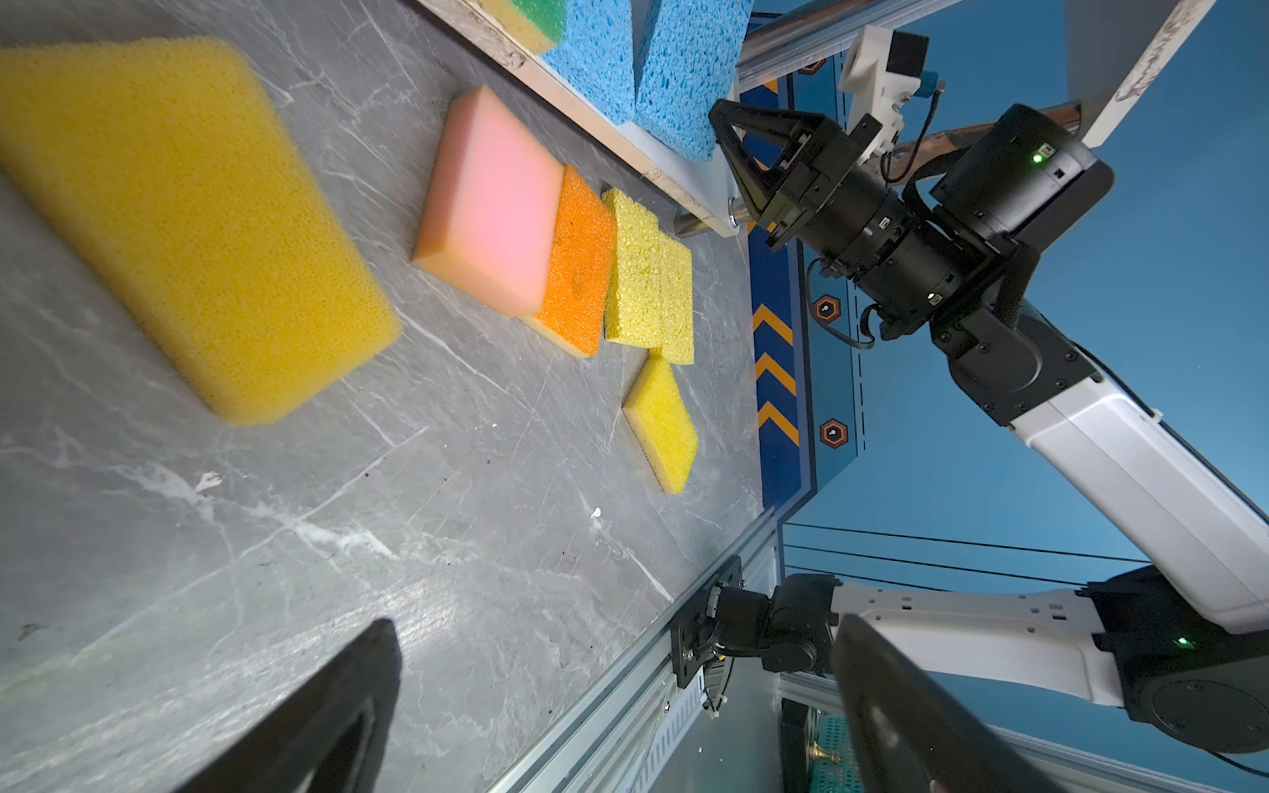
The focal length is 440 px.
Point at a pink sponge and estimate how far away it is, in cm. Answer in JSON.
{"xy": [486, 232], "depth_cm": 24.2}
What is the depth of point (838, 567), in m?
0.760
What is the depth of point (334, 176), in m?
0.208
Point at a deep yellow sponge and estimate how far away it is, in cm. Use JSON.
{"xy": [147, 150], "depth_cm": 13.8}
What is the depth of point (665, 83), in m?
0.298
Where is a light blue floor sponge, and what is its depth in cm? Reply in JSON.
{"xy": [694, 31], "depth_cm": 30.2}
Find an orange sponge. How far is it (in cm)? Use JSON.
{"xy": [570, 318], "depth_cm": 31.4}
